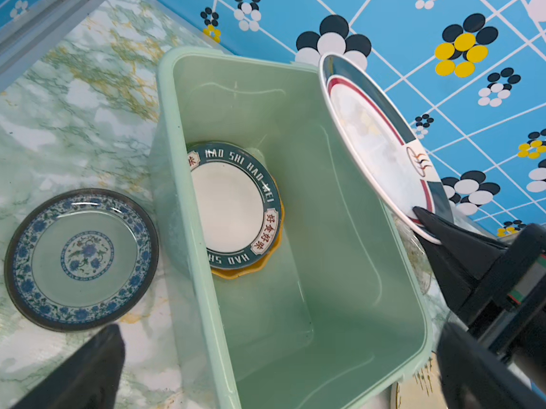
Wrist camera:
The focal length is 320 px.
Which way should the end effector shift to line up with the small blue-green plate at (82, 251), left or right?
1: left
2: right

1

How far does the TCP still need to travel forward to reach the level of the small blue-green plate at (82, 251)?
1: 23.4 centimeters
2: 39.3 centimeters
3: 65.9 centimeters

1

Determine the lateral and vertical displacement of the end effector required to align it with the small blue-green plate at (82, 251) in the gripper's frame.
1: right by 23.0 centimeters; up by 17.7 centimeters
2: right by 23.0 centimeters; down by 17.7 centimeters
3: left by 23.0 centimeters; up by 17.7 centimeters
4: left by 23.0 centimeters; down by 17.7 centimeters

4

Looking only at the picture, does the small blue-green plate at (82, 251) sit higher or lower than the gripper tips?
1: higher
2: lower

1

